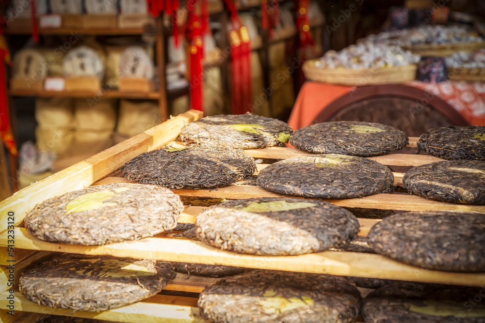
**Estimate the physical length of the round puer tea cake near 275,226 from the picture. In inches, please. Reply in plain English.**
Taking its longest dimension, the round puer tea cake near 275,226 measures about 7.9 in.

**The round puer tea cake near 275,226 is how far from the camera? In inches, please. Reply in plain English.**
The distance between the lens and the round puer tea cake near 275,226 is 34.9 in.

